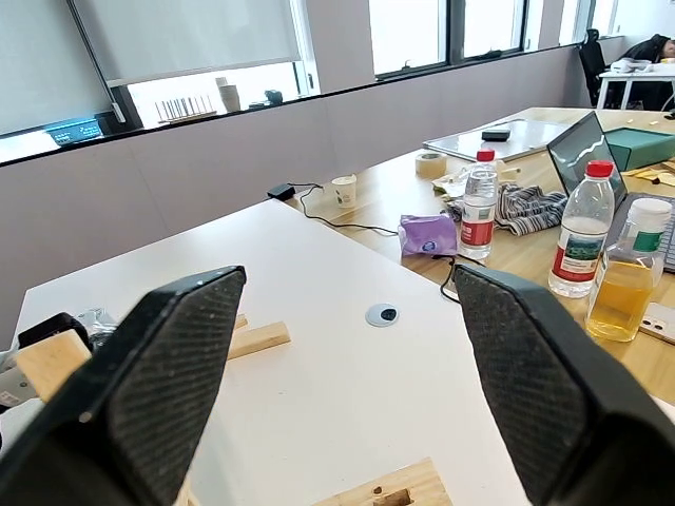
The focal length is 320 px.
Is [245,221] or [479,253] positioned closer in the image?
[479,253]

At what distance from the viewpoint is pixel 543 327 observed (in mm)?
62

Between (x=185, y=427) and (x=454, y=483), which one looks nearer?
(x=185, y=427)

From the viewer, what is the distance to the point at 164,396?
0.064 m

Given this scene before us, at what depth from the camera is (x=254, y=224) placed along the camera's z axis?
982 mm

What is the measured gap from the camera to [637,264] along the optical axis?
40.4 centimetres

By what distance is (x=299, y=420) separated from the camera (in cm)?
41.6

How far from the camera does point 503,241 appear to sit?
2.385ft

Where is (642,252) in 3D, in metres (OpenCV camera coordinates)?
(0.368, -0.010, 0.396)

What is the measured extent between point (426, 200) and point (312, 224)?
0.354m

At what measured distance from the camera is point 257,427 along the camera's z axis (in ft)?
1.364

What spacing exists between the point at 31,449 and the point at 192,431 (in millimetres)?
32

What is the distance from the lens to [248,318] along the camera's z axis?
0.604 metres

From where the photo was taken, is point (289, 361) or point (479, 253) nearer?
point (289, 361)

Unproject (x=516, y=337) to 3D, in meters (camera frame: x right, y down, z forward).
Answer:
(0.036, 0.017, 0.069)

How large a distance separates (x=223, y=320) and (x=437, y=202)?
943 millimetres

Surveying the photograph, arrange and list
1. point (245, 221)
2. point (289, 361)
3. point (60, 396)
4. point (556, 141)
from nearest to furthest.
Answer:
point (60, 396) < point (289, 361) < point (556, 141) < point (245, 221)

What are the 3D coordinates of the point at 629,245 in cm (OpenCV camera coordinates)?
(35.9, -1.9, 40.7)

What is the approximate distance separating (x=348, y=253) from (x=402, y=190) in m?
0.437

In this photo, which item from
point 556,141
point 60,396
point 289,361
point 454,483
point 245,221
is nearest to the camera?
point 60,396

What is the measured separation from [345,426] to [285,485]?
9.1 cm

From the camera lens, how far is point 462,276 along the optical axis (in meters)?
0.097

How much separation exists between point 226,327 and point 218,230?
0.961 metres
